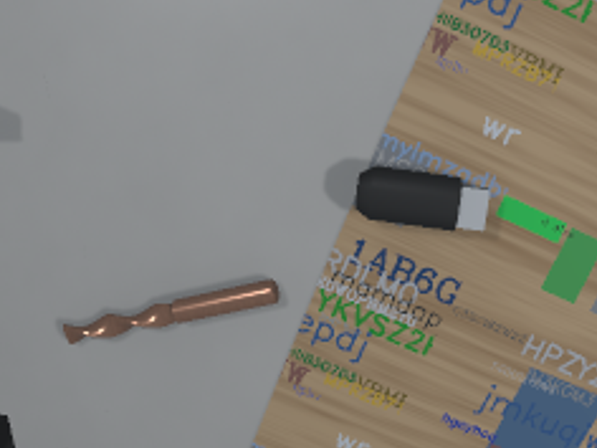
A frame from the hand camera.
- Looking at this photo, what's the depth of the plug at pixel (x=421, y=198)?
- 0.277m.
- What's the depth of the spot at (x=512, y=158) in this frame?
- 0.285m.
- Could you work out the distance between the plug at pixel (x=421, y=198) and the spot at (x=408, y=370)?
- 0.084m.
